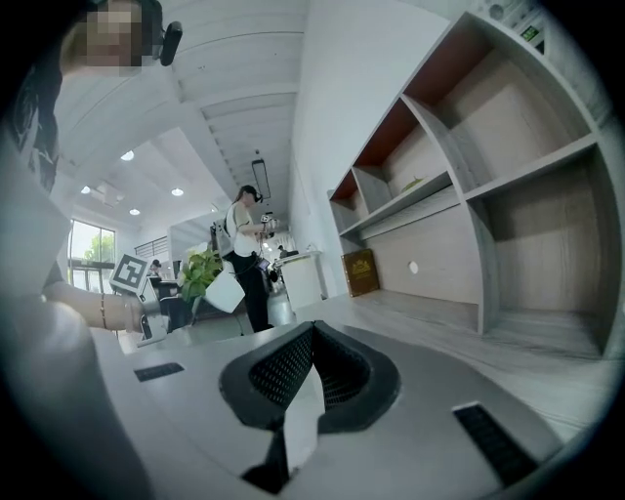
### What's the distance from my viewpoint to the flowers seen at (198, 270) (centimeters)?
Its depth is about 22.4 cm.

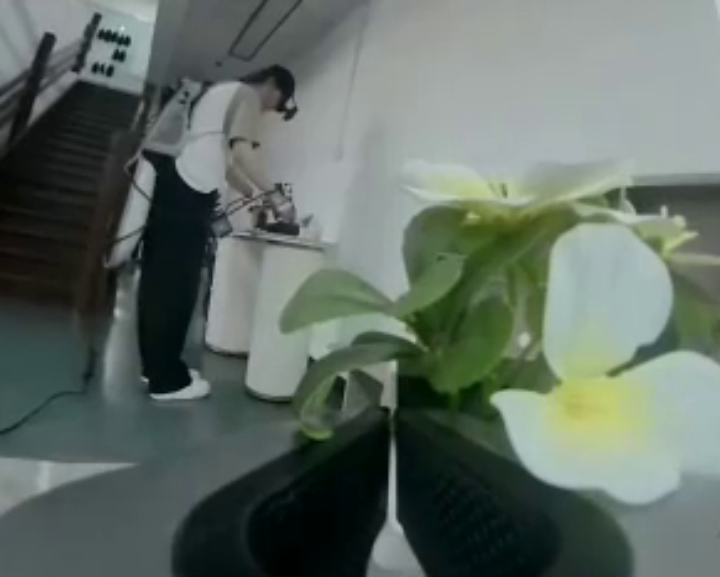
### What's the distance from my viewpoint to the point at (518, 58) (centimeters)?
Its depth is about 113.0 cm.

